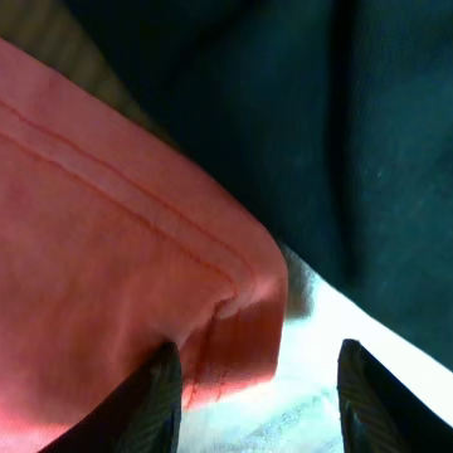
Is the claim 'the red cloth located at (61, 251) is not on the left side of the photo' correct?
=> No
Which way must the camera pan, right or left, for the black garment located at (429, 132) to arrive at the middle of the frame?
=> Right
For the part of the black garment located at (429, 132) to be deleted by the crop, which half of the frame should be trimmed off, right or left?
=> Right
